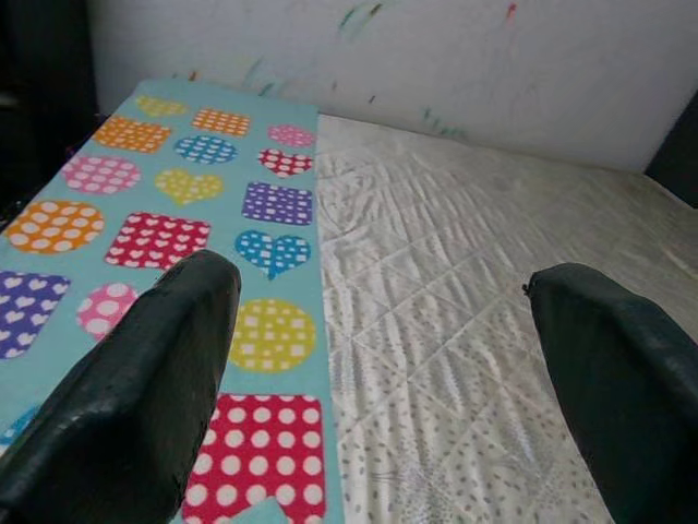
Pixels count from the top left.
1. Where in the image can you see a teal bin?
I'd need a view that shows the teal bin, and this one doesn't.
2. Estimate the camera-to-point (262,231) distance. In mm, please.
Roughly 789mm.
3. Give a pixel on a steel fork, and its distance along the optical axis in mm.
I can't see the steel fork here.
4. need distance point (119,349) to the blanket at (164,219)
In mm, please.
Roughly 751mm.
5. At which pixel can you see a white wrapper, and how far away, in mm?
I can't see the white wrapper here.
